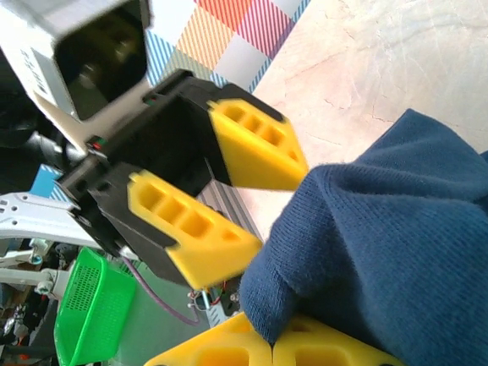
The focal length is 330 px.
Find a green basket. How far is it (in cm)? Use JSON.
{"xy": [100, 291], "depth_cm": 73.1}
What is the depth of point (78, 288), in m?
1.013
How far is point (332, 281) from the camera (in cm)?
7.5
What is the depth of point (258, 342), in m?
0.072
